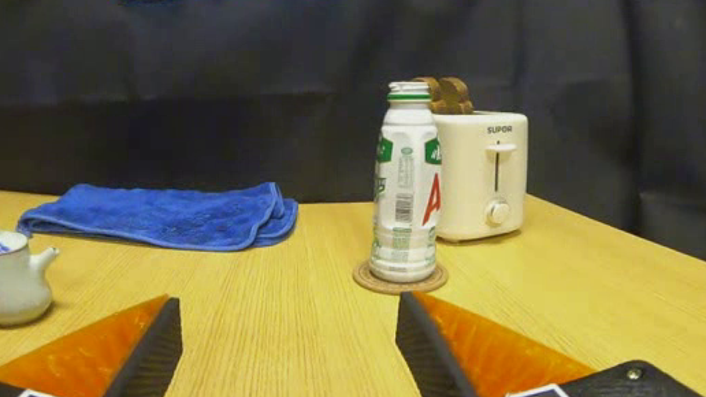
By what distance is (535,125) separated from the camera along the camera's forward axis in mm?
737

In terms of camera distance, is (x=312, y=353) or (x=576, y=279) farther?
(x=576, y=279)

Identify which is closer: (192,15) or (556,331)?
(556,331)

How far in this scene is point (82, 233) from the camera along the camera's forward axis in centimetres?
47.1

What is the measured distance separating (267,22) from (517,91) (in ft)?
1.494

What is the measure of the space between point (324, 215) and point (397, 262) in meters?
0.248

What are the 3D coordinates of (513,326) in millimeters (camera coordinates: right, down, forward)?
(132, 123, 328)

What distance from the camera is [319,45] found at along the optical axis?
609mm

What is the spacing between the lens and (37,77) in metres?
0.532

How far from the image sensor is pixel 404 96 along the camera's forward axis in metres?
0.361

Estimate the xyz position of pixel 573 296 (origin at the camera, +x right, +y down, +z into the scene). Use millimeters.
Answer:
(210, 114, 370)

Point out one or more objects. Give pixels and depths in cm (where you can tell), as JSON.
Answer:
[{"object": "teapot", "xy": [8, 273], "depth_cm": 25.2}, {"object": "white toaster", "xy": [487, 174], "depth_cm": 48.7}, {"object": "water bottle", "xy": [405, 188]}, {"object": "round coaster", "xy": [400, 279], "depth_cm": 40.6}]

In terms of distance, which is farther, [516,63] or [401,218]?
[516,63]

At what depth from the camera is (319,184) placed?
0.684 metres

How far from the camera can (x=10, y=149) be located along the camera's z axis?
1.871 ft

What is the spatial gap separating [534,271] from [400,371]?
0.224 m

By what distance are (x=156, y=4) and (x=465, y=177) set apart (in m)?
0.511

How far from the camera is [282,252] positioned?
1.597 ft
